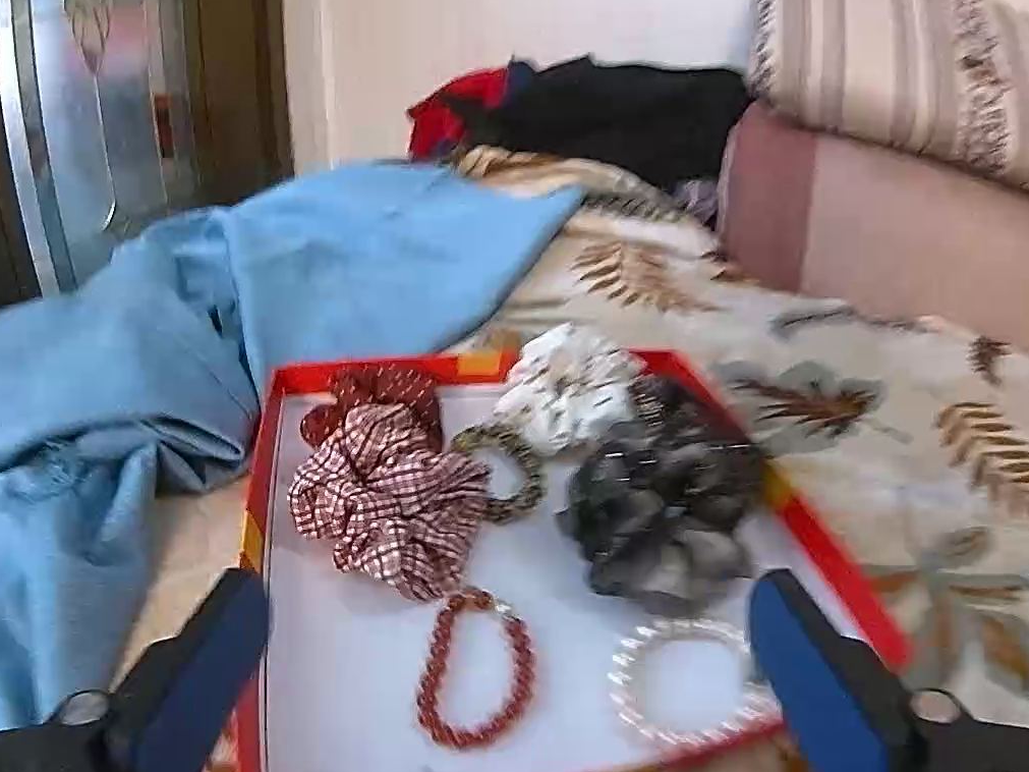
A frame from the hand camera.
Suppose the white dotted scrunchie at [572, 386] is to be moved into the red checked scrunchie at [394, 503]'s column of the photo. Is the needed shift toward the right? no
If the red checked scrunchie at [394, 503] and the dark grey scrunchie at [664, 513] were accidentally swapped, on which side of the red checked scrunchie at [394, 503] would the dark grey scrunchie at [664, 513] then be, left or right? left
